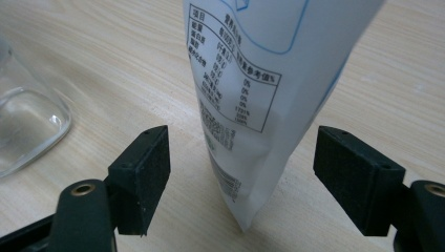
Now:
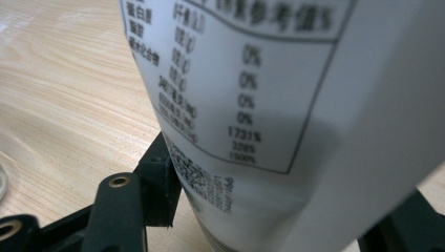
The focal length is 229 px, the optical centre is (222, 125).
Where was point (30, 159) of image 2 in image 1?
[85, 101]
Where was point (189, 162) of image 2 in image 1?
[213, 119]
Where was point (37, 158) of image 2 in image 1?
[89, 101]
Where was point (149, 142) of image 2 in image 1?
[175, 99]
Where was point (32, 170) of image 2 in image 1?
[87, 110]
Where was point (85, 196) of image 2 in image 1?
[128, 135]
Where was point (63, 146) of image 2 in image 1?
[108, 94]
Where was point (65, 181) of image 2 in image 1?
[112, 121]
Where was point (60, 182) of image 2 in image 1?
[108, 121]
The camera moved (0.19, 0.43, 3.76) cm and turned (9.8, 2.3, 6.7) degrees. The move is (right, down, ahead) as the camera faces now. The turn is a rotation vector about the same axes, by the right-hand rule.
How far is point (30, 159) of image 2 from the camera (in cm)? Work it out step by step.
Match in image 1: (85, 101)
Lens distortion: small
Corrected for the turn = (85, 101) rotated by (-9.8, -2.3, -6.7) degrees = (72, 157)
Parallax in x = 72 - 30 = 42 px
Pixels from centre = 72 - 222 = -150 px
Depth = (focal length * move right - pixels from centre * move ahead) / parallax = (229 * 0.19 - (-150) * 3.76) / 42 = (43.51 - (-564)) / 42 = 607.51 / 42 = 14.5 cm
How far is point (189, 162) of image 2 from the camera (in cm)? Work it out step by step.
Match in image 1: (213, 119)
Lens distortion: small
Corrected for the turn = (213, 119) rotated by (-9.8, -2.3, -6.7) degrees = (205, 160)
Parallax in x = 205 - 189 = 16 px
Pixels from centre = 205 - 222 = -17 px
Depth = (focal length * move right - pixels from centre * move ahead) / parallax = (229 * 0.19 - (-17) * 3.76) / 16 = (43.51 - (-63.92)) / 16 = 107.43 / 16 = 6.7 cm
